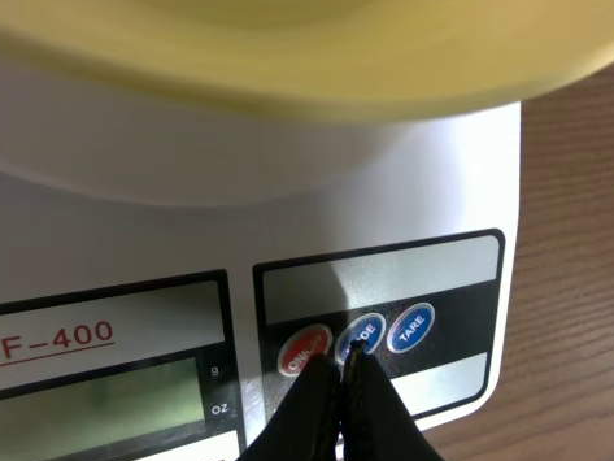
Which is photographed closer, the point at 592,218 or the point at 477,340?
the point at 477,340

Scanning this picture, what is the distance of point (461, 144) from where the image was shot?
0.320 ft

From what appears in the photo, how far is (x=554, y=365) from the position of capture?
154mm

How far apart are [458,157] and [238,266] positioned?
0.188 ft

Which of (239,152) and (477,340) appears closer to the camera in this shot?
(239,152)

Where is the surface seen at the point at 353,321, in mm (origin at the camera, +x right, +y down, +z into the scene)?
(12, 22, 103)

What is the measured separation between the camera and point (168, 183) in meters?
0.078

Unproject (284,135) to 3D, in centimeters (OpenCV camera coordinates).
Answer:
(-0.4, -1.8, 8.2)

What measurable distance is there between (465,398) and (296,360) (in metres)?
0.058

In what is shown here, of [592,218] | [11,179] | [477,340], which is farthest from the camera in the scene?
[592,218]

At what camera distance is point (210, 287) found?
0.090m

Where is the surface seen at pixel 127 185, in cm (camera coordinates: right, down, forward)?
(-3.1, -0.8, 7.5)

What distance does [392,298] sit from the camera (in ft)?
0.342

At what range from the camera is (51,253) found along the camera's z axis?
0.258 feet

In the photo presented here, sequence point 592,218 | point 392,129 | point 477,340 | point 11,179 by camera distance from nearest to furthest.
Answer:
point 11,179, point 392,129, point 477,340, point 592,218

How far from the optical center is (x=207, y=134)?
3.02 inches

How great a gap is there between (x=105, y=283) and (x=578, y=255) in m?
0.154

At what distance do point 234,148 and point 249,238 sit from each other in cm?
1.9

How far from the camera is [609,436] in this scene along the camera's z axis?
0.173m

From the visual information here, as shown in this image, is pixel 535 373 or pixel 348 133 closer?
pixel 348 133

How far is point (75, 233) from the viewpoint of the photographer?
0.078m

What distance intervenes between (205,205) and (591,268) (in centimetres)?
14.7

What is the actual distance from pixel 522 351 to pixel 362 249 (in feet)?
0.302
